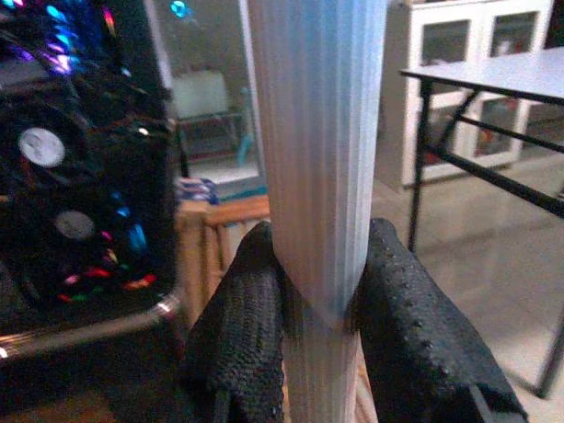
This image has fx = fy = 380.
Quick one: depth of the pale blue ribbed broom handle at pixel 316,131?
6.1cm

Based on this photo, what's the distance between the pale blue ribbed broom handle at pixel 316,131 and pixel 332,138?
0.3cm

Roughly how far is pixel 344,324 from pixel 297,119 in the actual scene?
4.7cm

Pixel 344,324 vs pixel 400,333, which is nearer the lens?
pixel 400,333

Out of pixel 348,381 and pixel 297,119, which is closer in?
pixel 297,119

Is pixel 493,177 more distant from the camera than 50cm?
yes

